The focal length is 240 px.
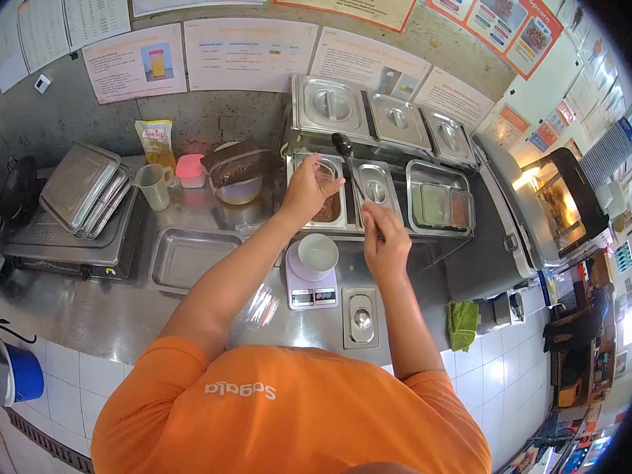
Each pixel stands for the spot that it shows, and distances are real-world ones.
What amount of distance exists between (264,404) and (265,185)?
69.1cm

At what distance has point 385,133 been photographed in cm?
52.0

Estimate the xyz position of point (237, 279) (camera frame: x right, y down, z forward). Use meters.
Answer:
(-0.118, 0.064, 0.348)

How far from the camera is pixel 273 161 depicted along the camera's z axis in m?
0.729

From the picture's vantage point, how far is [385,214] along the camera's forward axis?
0.333 meters

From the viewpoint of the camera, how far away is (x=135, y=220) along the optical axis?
0.566m

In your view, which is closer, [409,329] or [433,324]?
[409,329]

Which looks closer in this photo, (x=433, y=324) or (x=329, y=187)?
(x=329, y=187)

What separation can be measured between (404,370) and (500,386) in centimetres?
236.7

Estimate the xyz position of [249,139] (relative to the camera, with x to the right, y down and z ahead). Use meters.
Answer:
(-0.203, -0.305, 0.696)

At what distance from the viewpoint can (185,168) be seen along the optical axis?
0.669 meters

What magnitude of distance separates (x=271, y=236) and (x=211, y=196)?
0.521 metres

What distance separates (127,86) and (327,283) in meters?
0.790

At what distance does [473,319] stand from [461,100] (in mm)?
782

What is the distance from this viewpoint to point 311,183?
414mm

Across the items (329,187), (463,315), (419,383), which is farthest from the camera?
(463,315)

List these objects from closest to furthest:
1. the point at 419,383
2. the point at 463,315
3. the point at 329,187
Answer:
the point at 419,383 < the point at 329,187 < the point at 463,315

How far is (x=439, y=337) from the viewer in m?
0.742

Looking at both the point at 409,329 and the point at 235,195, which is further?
the point at 235,195

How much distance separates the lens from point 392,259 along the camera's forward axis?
0.328 metres

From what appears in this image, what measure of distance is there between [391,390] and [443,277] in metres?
0.699

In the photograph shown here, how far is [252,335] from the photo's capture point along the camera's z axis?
1.916 ft

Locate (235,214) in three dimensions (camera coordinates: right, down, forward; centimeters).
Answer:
(-28.4, -7.9, 82.6)
